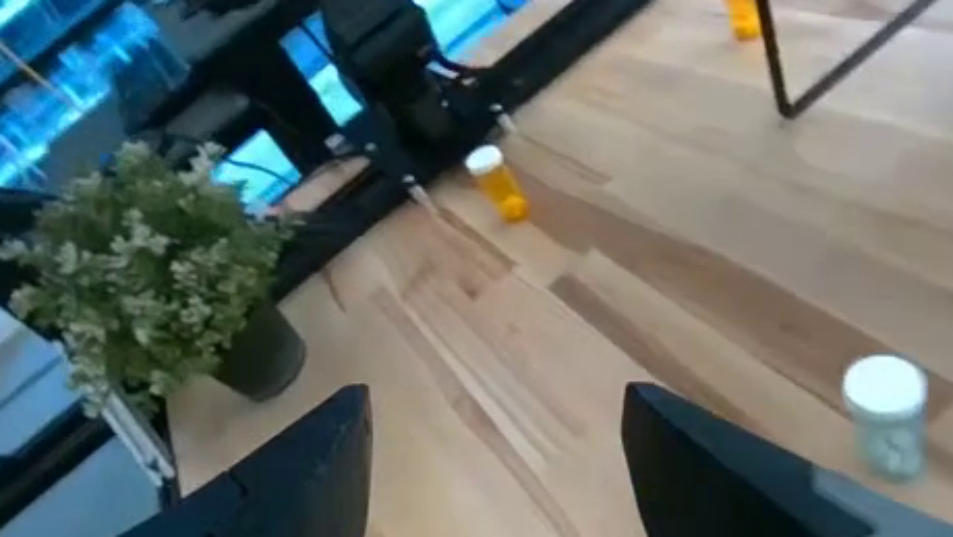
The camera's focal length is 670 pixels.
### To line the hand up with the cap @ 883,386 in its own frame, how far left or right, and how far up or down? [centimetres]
Right: 15.8cm, then down: 6.8cm.

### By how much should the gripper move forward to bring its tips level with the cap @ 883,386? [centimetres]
About 13.2cm.

